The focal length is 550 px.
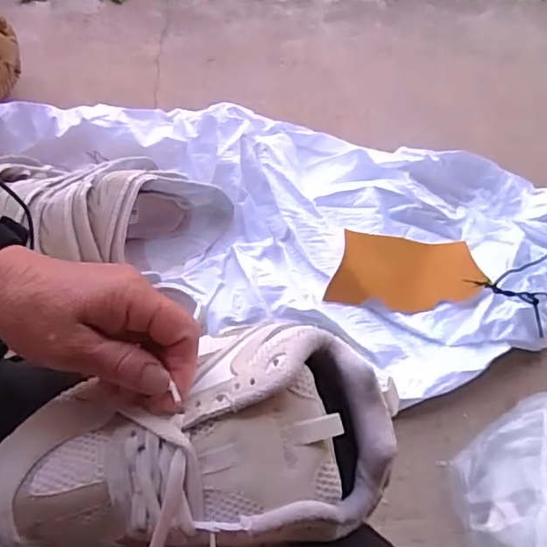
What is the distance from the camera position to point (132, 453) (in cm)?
32.9

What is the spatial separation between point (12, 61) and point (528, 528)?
3.171ft

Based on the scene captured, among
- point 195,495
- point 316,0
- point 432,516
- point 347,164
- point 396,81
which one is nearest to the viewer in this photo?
point 195,495

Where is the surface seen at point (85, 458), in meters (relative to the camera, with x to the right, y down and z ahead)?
(-0.105, 0.096, 0.329)

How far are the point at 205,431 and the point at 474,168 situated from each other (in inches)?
32.70

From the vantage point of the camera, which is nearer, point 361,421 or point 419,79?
point 361,421

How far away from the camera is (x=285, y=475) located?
326mm

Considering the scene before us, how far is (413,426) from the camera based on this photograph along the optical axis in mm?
807

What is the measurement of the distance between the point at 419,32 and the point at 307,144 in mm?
502

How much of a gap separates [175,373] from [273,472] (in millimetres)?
74

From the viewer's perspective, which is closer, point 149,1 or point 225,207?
point 225,207

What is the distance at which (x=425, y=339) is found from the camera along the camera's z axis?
842 mm

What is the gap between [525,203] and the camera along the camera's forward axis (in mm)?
1007

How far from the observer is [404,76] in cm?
115.3

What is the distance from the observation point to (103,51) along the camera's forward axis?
110.9cm

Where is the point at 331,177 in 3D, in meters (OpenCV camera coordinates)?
(0.104, -0.185, 0.990)

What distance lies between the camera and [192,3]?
48.65 inches

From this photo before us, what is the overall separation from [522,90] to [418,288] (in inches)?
23.85

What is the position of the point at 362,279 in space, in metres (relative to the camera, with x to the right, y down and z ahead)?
(0.133, -0.003, 0.859)

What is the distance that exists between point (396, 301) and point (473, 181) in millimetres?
308

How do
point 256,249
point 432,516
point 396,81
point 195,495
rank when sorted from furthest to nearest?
point 396,81 → point 256,249 → point 432,516 → point 195,495

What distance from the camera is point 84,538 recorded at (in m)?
0.33
